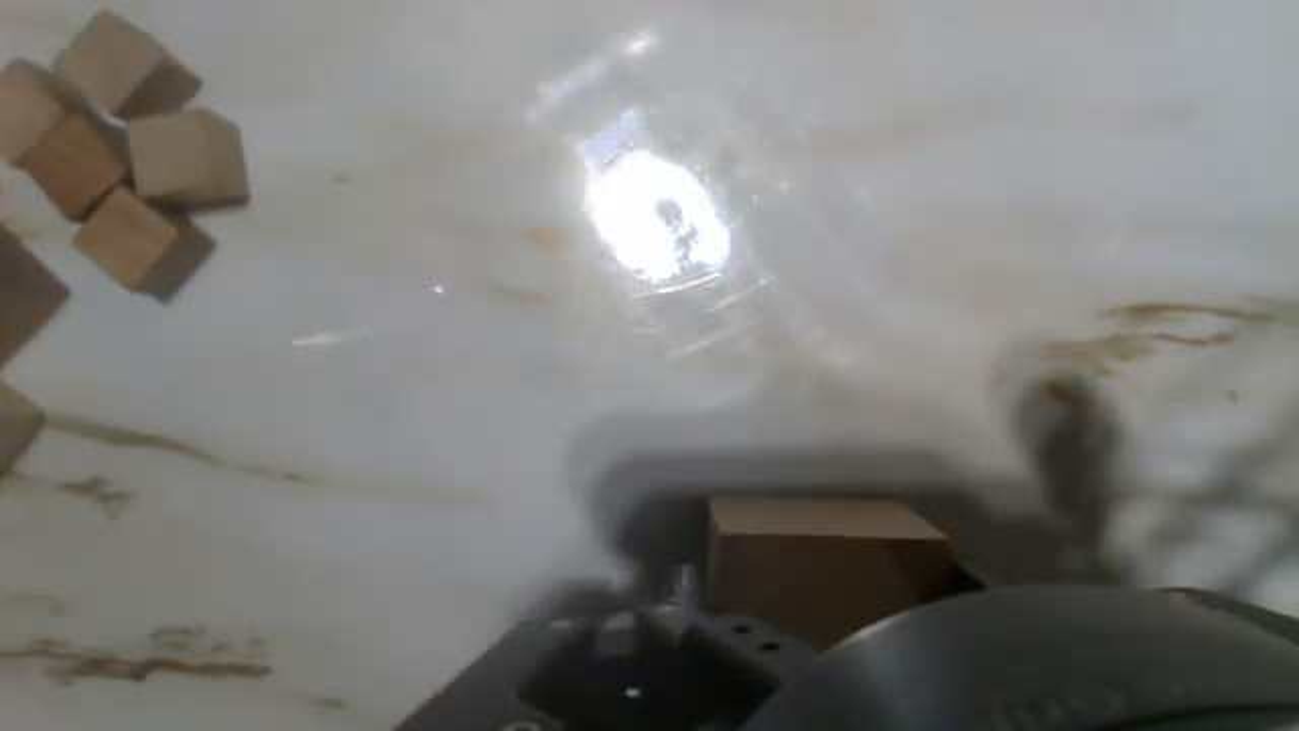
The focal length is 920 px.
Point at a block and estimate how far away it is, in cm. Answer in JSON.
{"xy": [118, 68], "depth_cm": 22.4}
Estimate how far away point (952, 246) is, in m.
0.243
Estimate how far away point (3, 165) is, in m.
0.243
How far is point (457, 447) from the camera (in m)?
0.245
